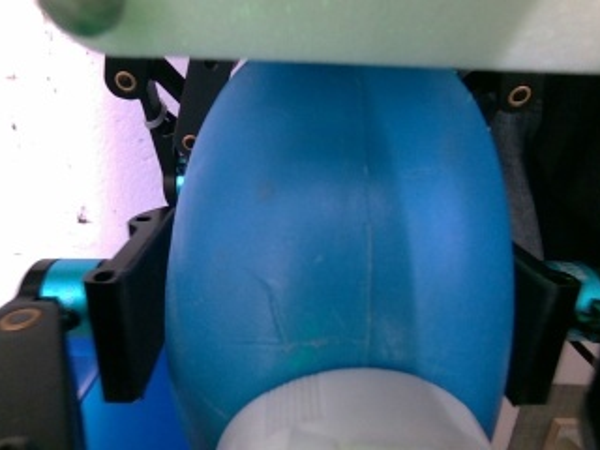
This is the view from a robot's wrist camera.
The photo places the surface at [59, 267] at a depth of eighty millimetres.
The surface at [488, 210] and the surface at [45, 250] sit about three hundred twelve millimetres from each other.
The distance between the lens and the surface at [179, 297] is sixty-five millimetres.
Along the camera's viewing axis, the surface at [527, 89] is one hundred sixteen millimetres out.
